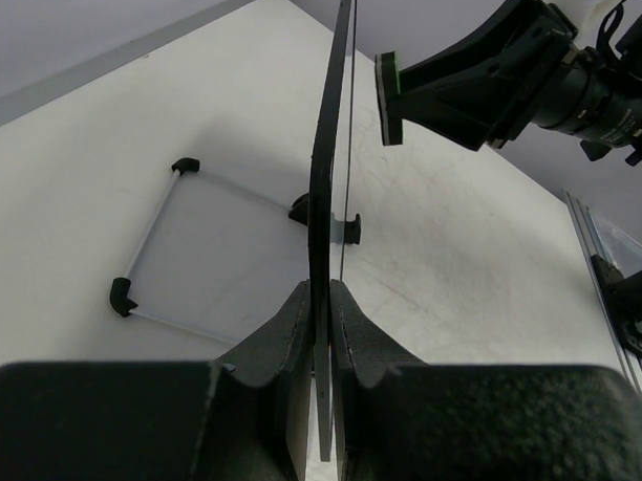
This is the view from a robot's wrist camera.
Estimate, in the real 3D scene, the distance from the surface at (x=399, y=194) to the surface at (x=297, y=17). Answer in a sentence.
Taking depth into account, the surface at (x=399, y=194) and the surface at (x=297, y=17) are 40.4cm apart.

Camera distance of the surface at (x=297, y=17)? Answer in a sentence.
Looking through the camera, the surface at (x=297, y=17) is about 71.1cm away.

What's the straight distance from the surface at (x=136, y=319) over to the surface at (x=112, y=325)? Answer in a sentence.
The real-world distance between the surface at (x=136, y=319) and the surface at (x=112, y=325) is approximately 1.5cm.

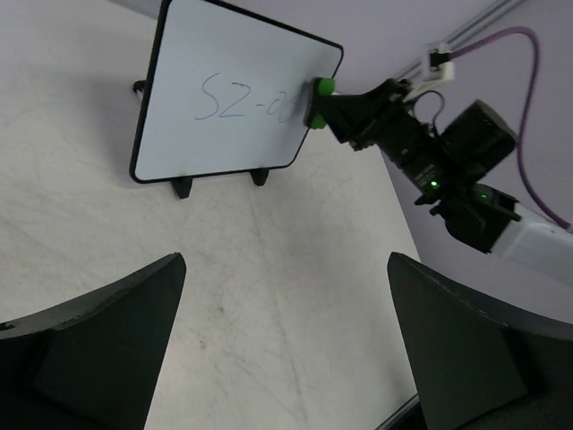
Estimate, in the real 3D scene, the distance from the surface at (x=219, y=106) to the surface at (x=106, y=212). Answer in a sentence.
Taking depth into account, the surface at (x=219, y=106) and the surface at (x=106, y=212) are 17.9cm apart.

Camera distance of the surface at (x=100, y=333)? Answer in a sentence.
Looking through the camera, the surface at (x=100, y=333) is about 8.4cm away.

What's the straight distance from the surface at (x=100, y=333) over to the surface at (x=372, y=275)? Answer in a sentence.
The real-world distance between the surface at (x=100, y=333) and the surface at (x=372, y=275) is approximately 66.9cm.

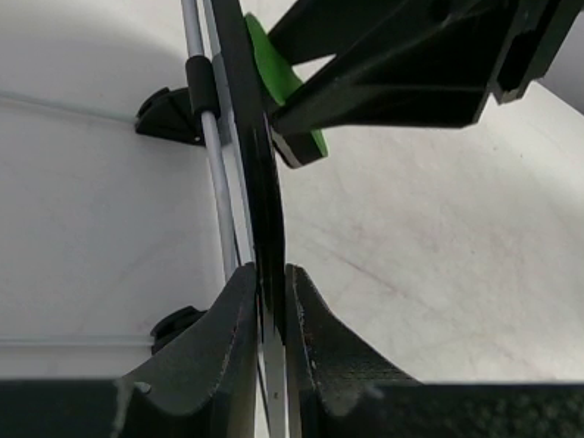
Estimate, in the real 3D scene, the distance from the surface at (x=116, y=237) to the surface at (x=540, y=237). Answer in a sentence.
Taking depth into account, the surface at (x=116, y=237) and the surface at (x=540, y=237) are 41.3cm apart.

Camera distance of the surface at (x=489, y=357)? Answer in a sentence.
Looking through the camera, the surface at (x=489, y=357) is about 41.3cm away.

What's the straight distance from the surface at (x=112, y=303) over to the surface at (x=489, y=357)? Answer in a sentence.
The real-world distance between the surface at (x=112, y=303) and the surface at (x=489, y=357) is approximately 26.8cm.

